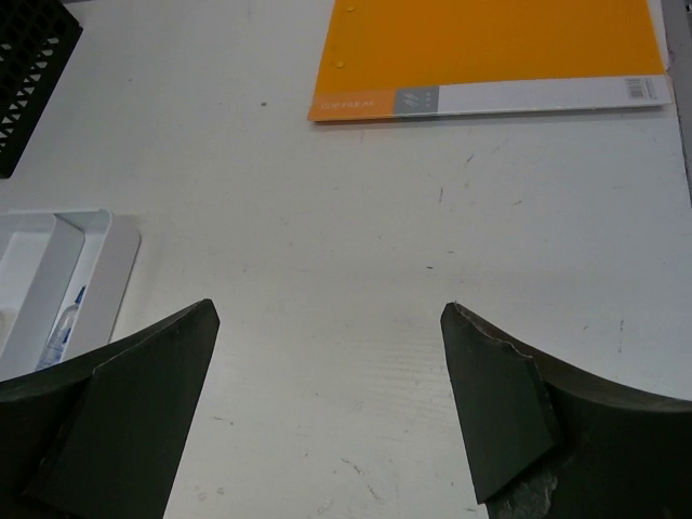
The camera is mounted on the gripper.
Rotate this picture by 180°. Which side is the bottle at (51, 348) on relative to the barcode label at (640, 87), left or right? right
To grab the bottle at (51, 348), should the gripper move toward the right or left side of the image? left
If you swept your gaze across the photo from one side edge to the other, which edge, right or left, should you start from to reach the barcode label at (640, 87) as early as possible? right
